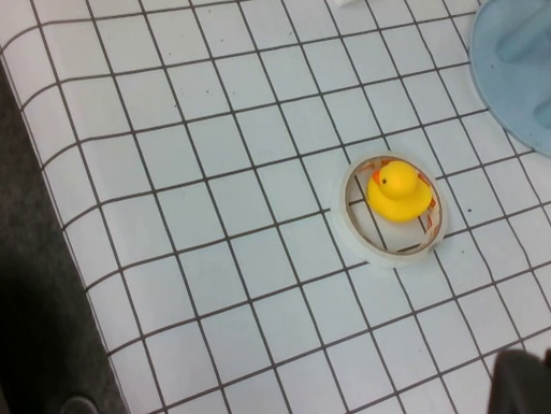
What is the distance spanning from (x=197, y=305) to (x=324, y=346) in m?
0.095

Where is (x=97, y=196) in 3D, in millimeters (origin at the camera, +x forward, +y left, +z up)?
(445, 122, 7)

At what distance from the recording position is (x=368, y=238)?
49.0 cm

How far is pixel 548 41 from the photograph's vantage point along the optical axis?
24.22 inches

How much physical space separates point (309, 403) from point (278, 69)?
25.8 cm

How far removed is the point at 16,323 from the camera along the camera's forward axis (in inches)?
44.15

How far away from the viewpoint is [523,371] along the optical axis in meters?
0.102

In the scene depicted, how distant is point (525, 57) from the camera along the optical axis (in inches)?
23.63

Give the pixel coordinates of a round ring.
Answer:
[351,222]

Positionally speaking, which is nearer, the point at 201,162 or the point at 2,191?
the point at 201,162

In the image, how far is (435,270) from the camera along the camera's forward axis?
0.500m

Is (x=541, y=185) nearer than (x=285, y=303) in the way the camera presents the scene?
No

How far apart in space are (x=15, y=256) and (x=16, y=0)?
30.15 inches

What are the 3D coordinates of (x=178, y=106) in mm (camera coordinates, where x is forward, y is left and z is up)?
(485, 72, 75)

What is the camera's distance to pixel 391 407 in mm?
454

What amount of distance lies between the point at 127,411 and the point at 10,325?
2.588ft

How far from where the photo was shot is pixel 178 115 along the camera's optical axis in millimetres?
482
